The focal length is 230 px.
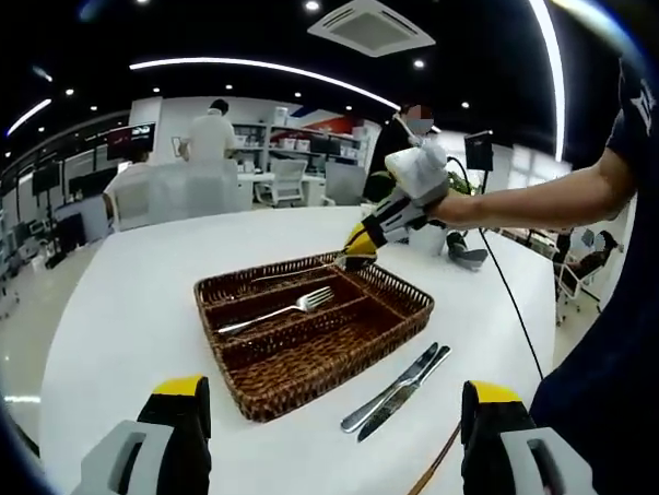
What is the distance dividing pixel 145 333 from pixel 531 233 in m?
3.381

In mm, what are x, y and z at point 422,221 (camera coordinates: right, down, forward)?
(129, -38, 302)

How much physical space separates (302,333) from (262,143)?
14.510 feet

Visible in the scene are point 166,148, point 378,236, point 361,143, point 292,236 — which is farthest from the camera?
point 361,143

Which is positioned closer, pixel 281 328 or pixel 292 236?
pixel 281 328

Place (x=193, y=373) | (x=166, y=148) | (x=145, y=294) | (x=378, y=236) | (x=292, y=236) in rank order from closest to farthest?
(x=193, y=373)
(x=378, y=236)
(x=145, y=294)
(x=292, y=236)
(x=166, y=148)

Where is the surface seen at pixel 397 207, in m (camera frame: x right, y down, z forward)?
(0.100, -0.061, 0.330)

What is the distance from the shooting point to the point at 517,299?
1.641ft

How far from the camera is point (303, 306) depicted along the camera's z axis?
1.231 feet

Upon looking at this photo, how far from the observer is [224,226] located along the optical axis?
77.8 cm

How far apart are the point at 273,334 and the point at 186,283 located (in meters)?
0.276

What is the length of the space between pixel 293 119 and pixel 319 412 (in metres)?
5.026

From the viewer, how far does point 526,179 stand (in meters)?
3.381

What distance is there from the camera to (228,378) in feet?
0.600

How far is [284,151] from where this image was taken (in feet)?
13.619

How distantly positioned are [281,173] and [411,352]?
8.431 ft

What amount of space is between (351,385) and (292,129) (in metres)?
4.661

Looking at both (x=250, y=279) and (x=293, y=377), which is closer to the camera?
(x=293, y=377)

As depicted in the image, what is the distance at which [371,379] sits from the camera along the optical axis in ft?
0.856

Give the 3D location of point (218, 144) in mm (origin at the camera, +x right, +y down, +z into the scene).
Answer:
(-1057, -996, 1859)

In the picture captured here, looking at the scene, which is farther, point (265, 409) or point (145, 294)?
point (145, 294)

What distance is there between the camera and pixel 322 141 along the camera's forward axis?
412.6 cm

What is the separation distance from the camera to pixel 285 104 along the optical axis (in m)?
4.149
